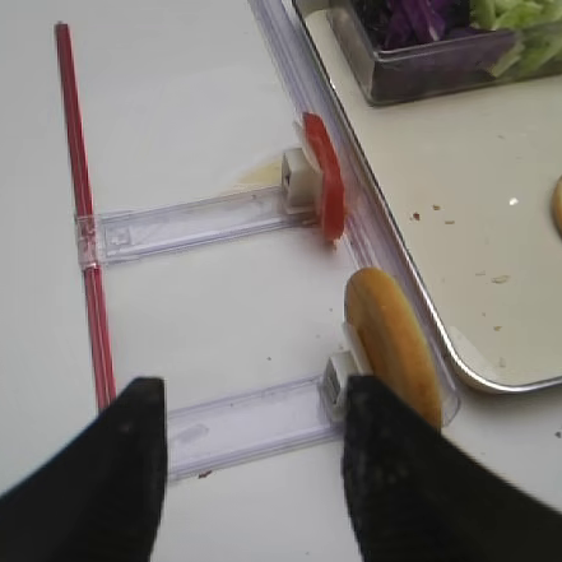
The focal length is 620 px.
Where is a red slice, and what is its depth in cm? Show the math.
Pixel: (331, 207)
Edges: (316, 114), (337, 239)
Apparent size = sqrt((337 - 316)^2 + (239 - 114)^2) = 127 px
Real size ≈ 8.0 cm
Distance = focal length * real size / apparent size = 620 * 8.0 / 127 = 39.1 cm
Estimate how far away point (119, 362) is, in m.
0.354
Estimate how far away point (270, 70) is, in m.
0.483
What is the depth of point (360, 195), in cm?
41.5
